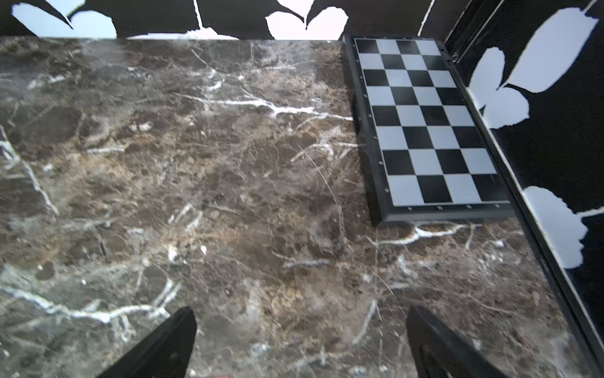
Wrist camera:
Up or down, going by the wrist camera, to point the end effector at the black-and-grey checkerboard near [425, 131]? up
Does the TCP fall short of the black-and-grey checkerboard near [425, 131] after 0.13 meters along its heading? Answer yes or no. yes
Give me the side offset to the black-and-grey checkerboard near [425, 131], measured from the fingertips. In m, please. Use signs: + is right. 0.154
